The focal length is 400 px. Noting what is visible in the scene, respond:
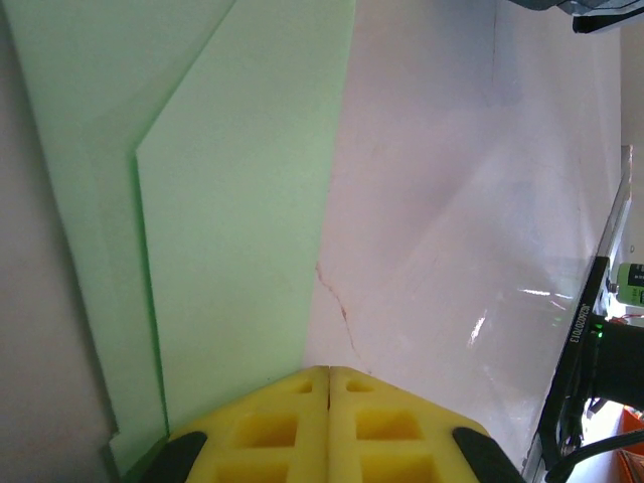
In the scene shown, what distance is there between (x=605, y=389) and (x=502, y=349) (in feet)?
0.57

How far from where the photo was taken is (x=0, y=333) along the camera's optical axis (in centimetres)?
5.3

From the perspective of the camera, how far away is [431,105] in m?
0.13

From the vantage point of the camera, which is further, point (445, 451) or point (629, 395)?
point (629, 395)

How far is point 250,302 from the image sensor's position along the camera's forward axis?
8.3 cm

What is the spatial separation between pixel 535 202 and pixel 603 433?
40.4 centimetres

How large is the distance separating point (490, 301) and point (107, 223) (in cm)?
16.8

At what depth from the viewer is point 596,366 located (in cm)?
30.2

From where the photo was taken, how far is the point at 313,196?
94mm

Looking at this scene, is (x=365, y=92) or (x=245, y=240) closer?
(x=245, y=240)

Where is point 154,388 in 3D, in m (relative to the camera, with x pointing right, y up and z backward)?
(-0.030, -0.026, -0.070)

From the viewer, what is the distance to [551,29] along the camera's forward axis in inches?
8.59

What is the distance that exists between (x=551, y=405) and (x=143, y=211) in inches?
12.05

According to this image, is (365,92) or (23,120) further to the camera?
(365,92)

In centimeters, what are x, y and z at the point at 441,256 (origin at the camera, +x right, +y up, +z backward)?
(4.3, -0.5, -14.4)

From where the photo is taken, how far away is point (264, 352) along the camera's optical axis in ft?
0.29

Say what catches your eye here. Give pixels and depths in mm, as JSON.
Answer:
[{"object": "paper", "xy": [242, 231], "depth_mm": 80}]

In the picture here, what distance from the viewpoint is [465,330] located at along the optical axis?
16.5cm
